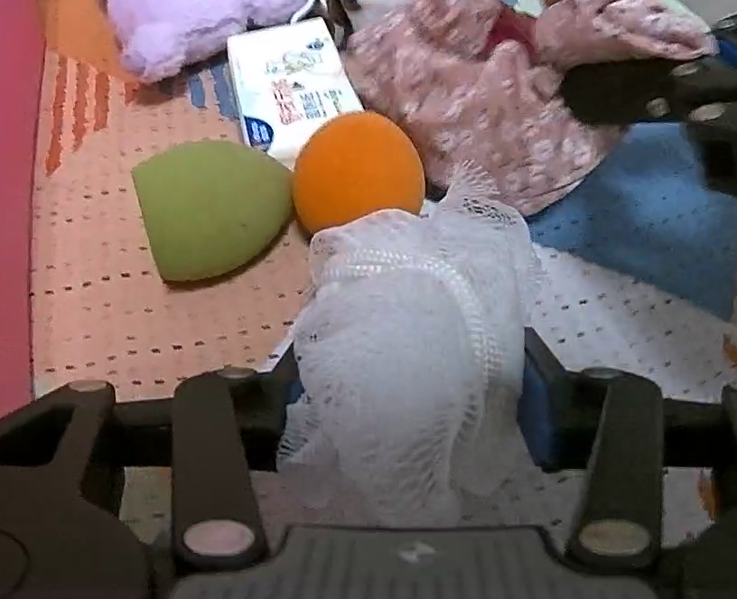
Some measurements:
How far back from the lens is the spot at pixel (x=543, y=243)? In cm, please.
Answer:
21.1 cm
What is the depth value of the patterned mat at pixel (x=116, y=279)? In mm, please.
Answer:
200 mm
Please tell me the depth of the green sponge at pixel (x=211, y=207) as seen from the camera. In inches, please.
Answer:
7.2 in
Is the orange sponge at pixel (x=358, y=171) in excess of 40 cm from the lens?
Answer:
No
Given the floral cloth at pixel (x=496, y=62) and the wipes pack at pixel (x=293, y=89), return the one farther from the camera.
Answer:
The wipes pack
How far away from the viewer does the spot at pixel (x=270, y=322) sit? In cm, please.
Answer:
19.3 cm
